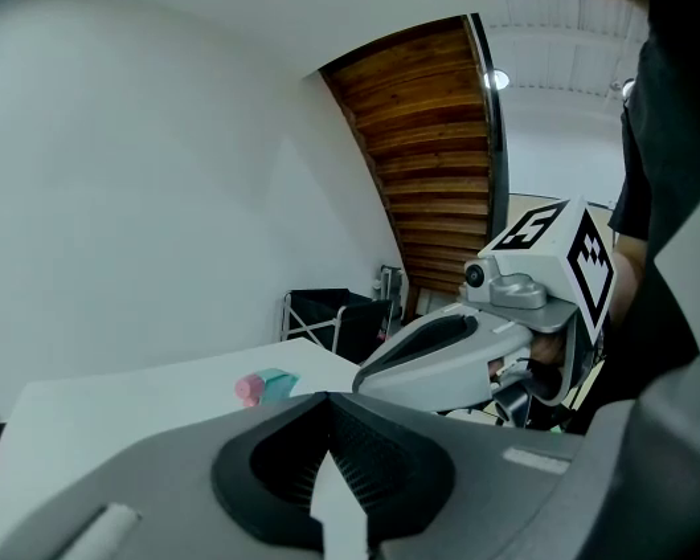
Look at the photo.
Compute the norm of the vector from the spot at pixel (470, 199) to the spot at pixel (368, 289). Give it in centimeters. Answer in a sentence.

The straight-line distance between the spot at pixel (470, 199) and the spot at pixel (368, 289) is 154 cm.

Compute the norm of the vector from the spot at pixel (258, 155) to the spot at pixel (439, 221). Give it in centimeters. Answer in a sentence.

The straight-line distance between the spot at pixel (258, 155) and the spot at pixel (439, 221) is 213 cm.

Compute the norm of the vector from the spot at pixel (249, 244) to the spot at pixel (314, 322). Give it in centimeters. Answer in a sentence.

The straight-line distance between the spot at pixel (249, 244) and the spot at pixel (314, 322) is 64 cm.

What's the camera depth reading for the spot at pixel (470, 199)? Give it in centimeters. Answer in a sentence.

The z-distance from the camera to the spot at pixel (470, 199) is 199 cm.

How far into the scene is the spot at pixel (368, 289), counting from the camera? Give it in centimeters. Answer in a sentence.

Along the camera's viewing axis, the spot at pixel (368, 289) is 243 cm out.

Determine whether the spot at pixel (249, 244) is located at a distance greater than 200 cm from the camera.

No

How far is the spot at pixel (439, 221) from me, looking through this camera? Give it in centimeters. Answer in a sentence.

Measured from the camera, the spot at pixel (439, 221) is 239 cm away.

